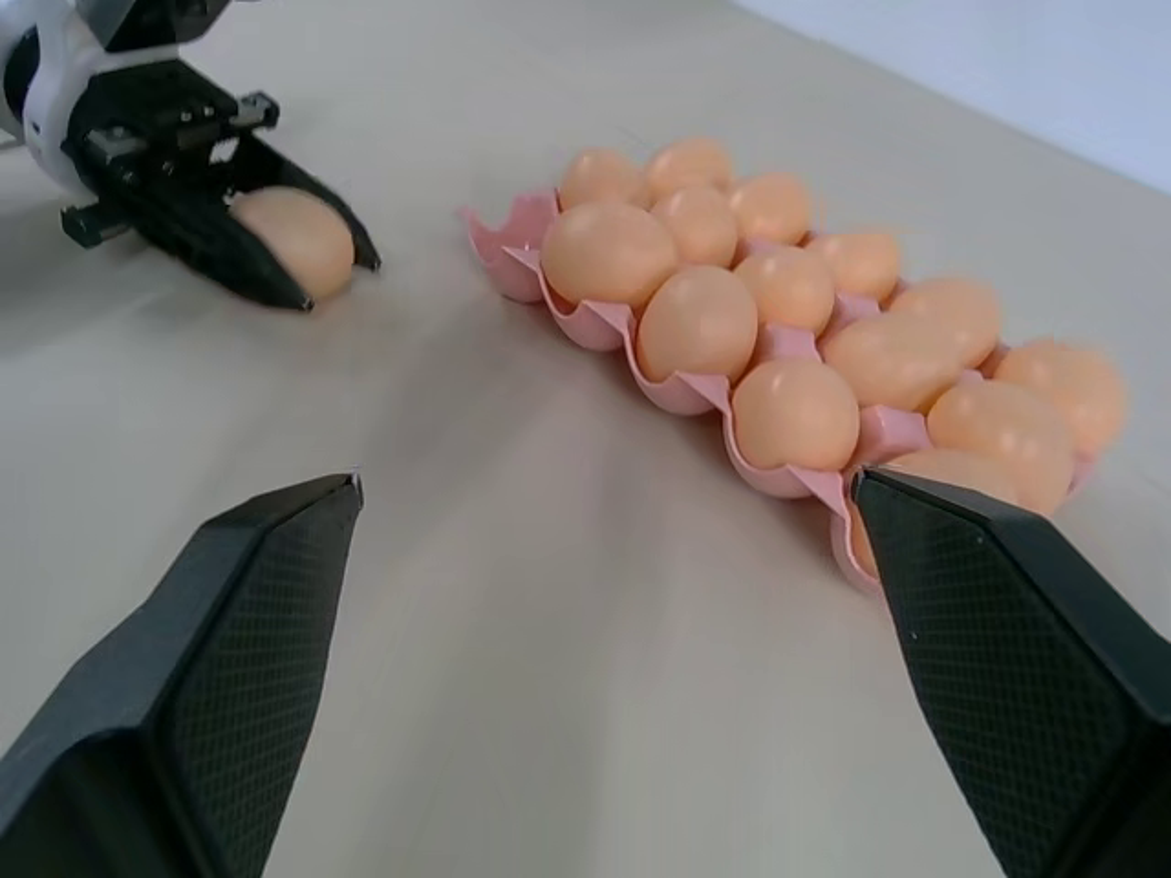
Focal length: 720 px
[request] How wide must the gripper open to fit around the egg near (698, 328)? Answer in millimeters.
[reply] 40
